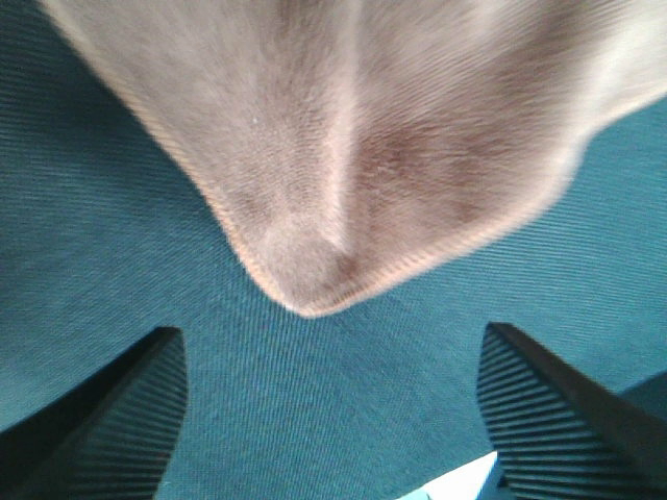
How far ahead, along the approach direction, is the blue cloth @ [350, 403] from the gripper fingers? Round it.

10cm

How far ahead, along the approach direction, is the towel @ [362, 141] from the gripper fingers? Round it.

6cm

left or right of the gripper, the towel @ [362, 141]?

right

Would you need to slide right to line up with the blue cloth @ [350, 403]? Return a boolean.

true

